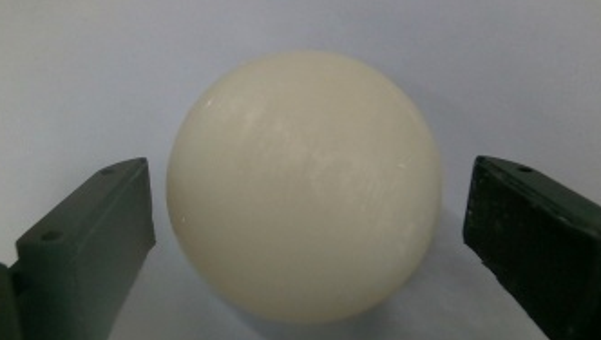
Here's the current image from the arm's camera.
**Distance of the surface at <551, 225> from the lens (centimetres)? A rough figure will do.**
around 7 centimetres

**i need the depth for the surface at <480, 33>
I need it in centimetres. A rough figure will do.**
around 14 centimetres

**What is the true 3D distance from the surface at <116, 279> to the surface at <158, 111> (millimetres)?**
around 71 millimetres

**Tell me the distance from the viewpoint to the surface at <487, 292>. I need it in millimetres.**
around 121 millimetres

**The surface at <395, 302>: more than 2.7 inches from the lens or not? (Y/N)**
Y

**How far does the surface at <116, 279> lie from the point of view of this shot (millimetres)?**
around 75 millimetres

